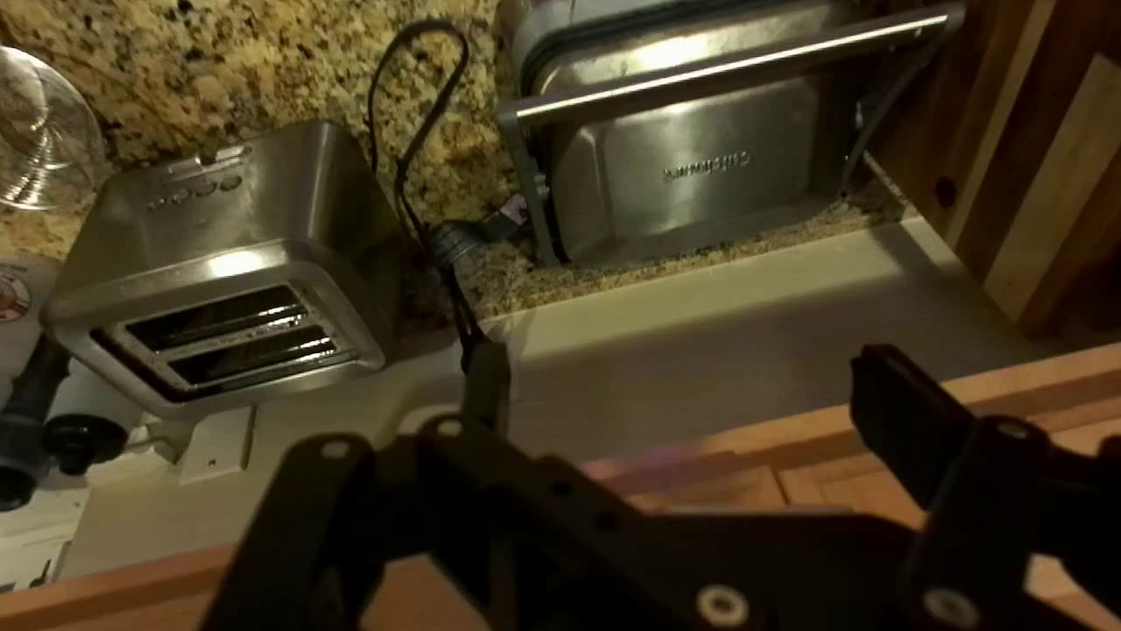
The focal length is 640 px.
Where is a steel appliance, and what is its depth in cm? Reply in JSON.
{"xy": [683, 202], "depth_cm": 59.5}
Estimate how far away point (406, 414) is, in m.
0.676
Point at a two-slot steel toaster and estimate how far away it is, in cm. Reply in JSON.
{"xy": [218, 218], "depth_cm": 55.1}
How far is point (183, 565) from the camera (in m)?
0.261
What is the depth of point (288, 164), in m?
0.592
